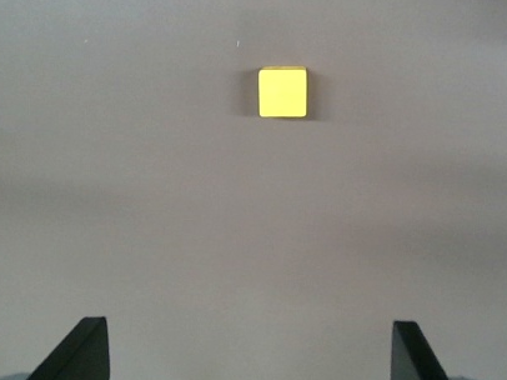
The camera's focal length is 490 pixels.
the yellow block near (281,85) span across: 4.8 cm.
